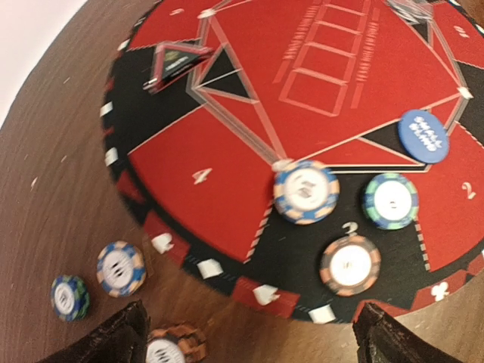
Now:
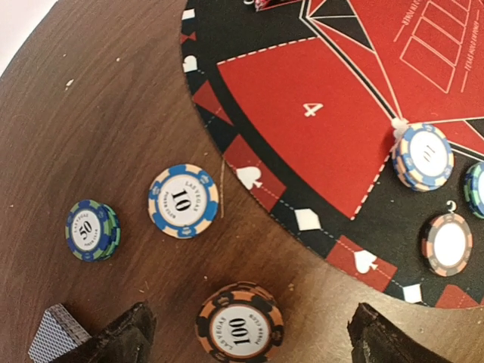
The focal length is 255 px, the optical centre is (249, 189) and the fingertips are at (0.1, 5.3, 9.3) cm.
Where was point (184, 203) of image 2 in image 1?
[119, 271]
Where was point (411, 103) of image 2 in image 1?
[294, 139]
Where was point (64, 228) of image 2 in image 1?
[50, 299]
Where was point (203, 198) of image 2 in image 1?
[130, 265]
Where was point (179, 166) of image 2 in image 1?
[113, 243]
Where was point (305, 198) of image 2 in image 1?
[206, 251]
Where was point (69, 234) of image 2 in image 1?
[53, 303]
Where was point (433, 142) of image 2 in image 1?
[311, 176]
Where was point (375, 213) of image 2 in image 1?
[268, 252]
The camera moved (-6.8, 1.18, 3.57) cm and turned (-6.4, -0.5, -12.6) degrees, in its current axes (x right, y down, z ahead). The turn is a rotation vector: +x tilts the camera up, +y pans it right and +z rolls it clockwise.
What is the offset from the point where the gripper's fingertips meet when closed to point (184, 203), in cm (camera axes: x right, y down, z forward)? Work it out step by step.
Same point in image 1: (119, 271)
Lens distortion: too large to triangulate
Depth ≈ 13.4 cm
Right of the camera = (x − centre x) × depth ÷ focal length = (184 − 249) × 13.4 ÷ 255 = -3.4 cm
Down from the camera = (y − centre y) × depth ÷ focal length = (203 − 189) × 13.4 ÷ 255 = 0.7 cm
Offset = (right, down, depth) − fingertips = (-3.4, 0.7, 13.4) − (0.1, 5.3, 9.3) = (-3.5, -4.6, 4.1) cm
Would the fingertips close on that exact spot? no
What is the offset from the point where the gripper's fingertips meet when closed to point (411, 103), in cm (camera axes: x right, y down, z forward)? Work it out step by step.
Same point in image 1: (294, 139)
Lens distortion: too large to triangulate
Depth ≈ 14.6 cm
Right of the camera ≈ 11.3 cm
Down from the camera ≈ -6.0 cm
Offset = (right, down, depth) − fingertips = (11.3, -6.0, 14.6) − (0.1, 5.3, 9.3) = (11.2, -11.3, 5.3) cm
Would the fingertips close on that exact spot? no
